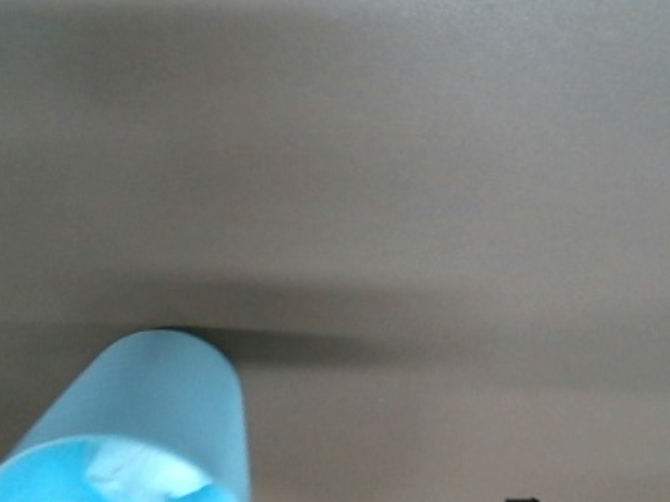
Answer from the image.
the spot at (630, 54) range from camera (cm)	23
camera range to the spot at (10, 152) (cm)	23
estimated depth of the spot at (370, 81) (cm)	23
